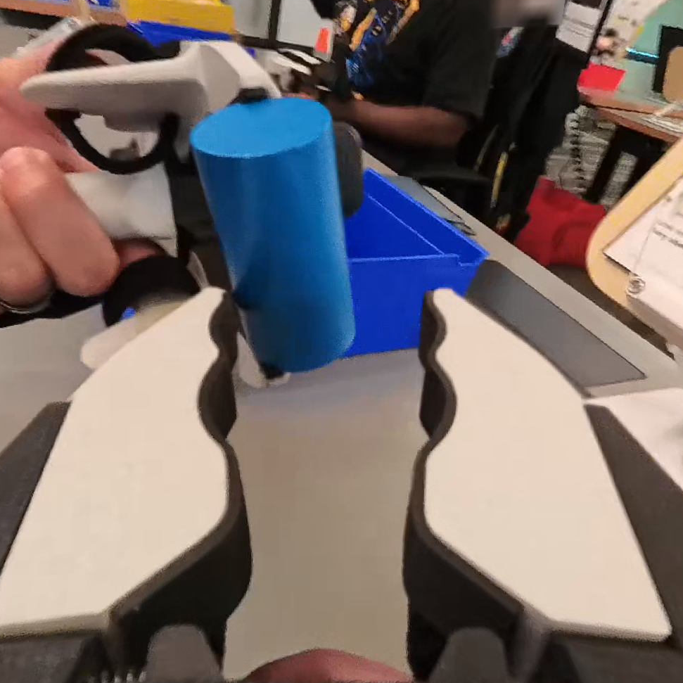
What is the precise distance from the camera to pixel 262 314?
0.452ft

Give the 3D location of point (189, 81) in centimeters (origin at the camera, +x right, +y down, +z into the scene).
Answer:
(-4.0, -6.8, 14.8)

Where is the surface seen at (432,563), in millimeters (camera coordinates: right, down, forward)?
(11, 27, 71)

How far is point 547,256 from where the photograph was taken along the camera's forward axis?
260.5 centimetres

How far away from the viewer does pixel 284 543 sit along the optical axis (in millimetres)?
326

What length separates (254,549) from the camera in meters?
0.319

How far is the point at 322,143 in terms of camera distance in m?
0.116

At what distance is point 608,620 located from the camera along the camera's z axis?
0.205ft

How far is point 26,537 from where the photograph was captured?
69mm

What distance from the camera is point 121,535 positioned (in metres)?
0.070

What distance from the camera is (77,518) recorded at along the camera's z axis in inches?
2.84

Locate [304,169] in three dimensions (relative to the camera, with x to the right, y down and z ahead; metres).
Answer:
(-0.008, -0.035, 0.116)
